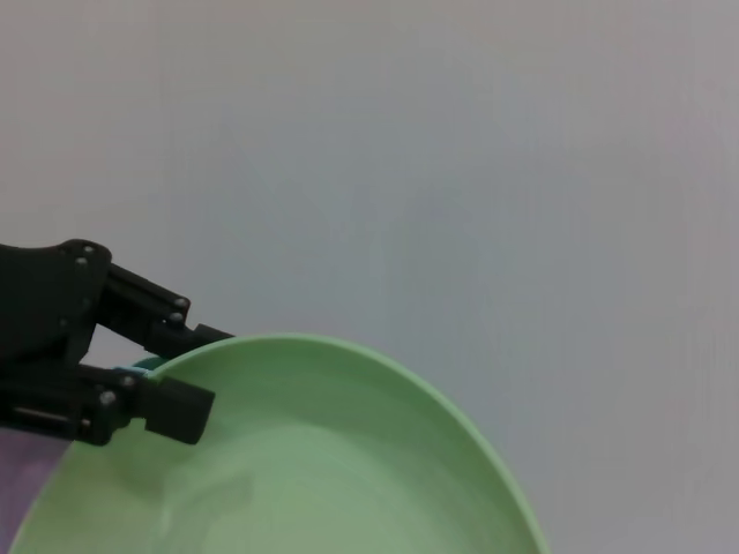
- I want to know how far pixel column 515, row 255 is from the camera. Measure in centimeters.
- Approximately 44.4 centimeters
- Under 100 centimeters from the camera, pixel column 402, row 77? Answer yes or no.
- Yes
- Tell me: pixel column 137, row 40 or pixel column 462, row 65, which is nearer the camera?
- Pixel column 462, row 65
